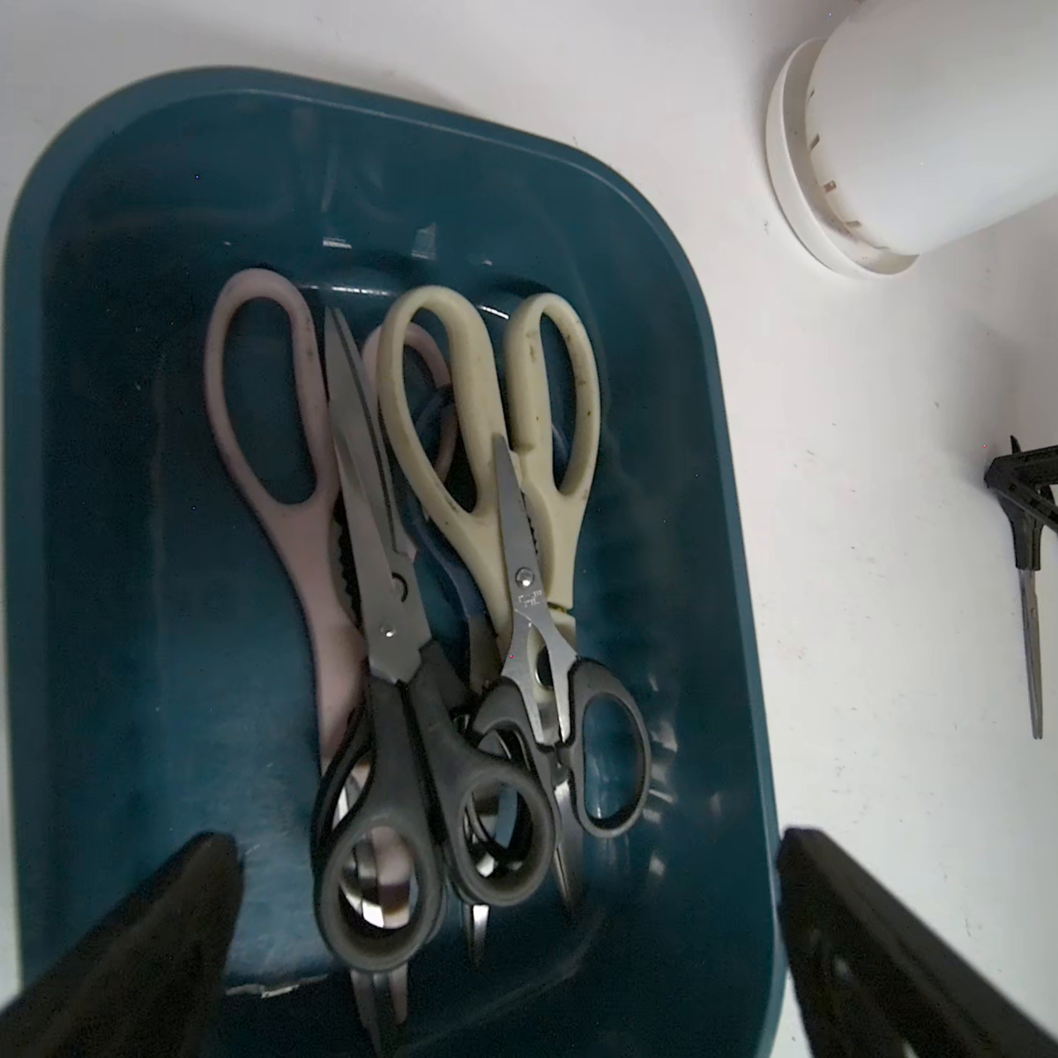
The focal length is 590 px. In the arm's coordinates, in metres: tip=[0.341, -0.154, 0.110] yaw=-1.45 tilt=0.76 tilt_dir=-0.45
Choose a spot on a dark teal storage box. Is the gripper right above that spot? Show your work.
Dark teal storage box: pixel (212, 174)
Spot straight below the gripper: (392, 762)
Error right in the picture ≈ -0.050 m
Error up in the picture ≈ 0.129 m
Picture right, in the arm's axes = (cos(yaw), sin(yaw)) = (cos(-1.45), sin(-1.45)) = (0.121, -0.993)
Picture up, in the arm's axes = (-sin(yaw), cos(yaw)) = (0.993, 0.121)
Move = error right · picture right + error up · picture up = -0.050 · (0.121, -0.993) + 0.129 · (0.993, 0.121) = (0.122, 0.065) m
New position = tip + move = (0.341, -0.154) + (0.122, 0.065) = (0.463, -0.089) m
Distance to move = √(0.122² + 0.065²) = 0.138 m
Lined up (within 0.02 m)? 0.138 ≥ 0.02, so no
